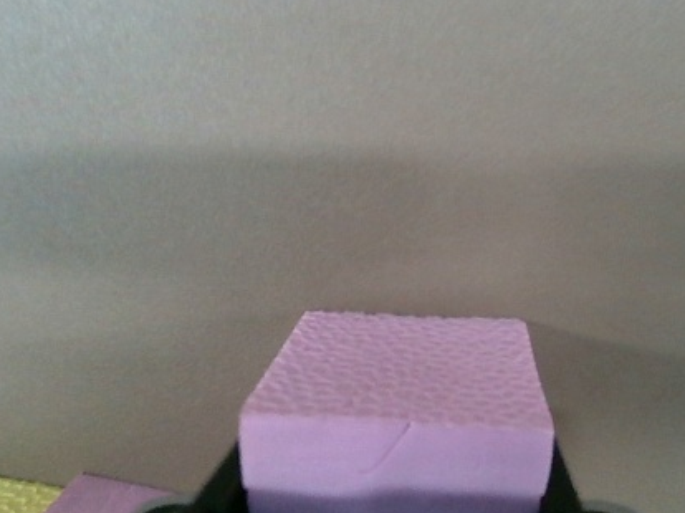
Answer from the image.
how far left or right do the fingers have to go to be in line with the pink block @ 103,507
1) left: 3.2 in
2) right: 3.2 in

1)

Along the approach axis only, how far from the fingertips to the pink block @ 103,507?
1) 0.4 in
2) 0.8 in

1)

Is the purple block @ 397,462 higher or lower than the gripper's aim point in the wrist camera, and by what distance?
1) down: 1.0 in
2) up: 1.0 in

2)

How far do you have to raise or lower the gripper, in its own frame, to point straight at the pink block @ 103,507?

Down: 0.5 in

